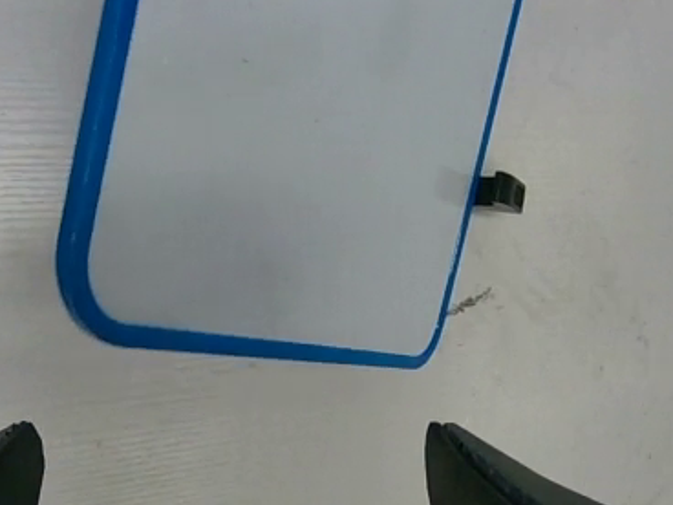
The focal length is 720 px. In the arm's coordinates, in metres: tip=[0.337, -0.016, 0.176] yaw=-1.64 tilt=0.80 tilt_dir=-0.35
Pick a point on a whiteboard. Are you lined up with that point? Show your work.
Whiteboard: at (291, 130)
Spot straight below the gripper: (146, 350)
Offset right in the image ≈ 0.029 m
Offset up in the image ≈ 0.073 m
Image right, in the arm's axes = (cos(yaw), sin(yaw)) = (cos(-1.64), sin(-1.64)) = (-0.069, -0.998)
Image up, in the arm's axes = (-sin(yaw), cos(yaw)) = (0.998, -0.069)
Move = offset right × image right + offset up × image up = 0.029 × (-0.069, -0.998) + 0.073 × (0.998, -0.069) = (0.071, -0.034) m
New position = tip + move = (0.337, -0.016) + (0.071, -0.034) = (0.408, -0.050) m
Distance to move = √(0.071² + (-0.034)²) = 0.079 m
Lined up (within 0.02 m)? 0.079 ≥ 0.02, so no
